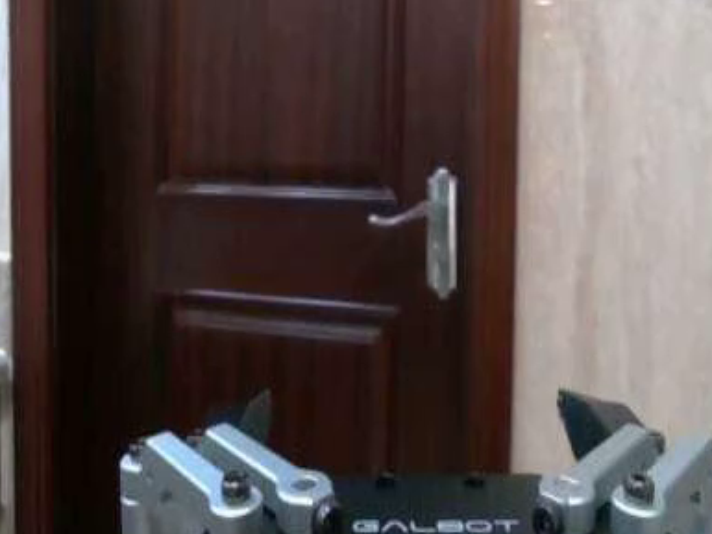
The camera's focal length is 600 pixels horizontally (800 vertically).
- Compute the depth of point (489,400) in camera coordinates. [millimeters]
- 794 millimeters.
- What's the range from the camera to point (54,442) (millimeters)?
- 1040 millimeters.
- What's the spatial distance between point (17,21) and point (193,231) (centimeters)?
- 36.9 centimeters.
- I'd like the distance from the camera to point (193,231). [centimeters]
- 103.8 centimeters.
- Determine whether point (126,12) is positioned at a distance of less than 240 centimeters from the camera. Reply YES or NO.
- YES.
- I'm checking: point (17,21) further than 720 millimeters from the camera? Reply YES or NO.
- YES.
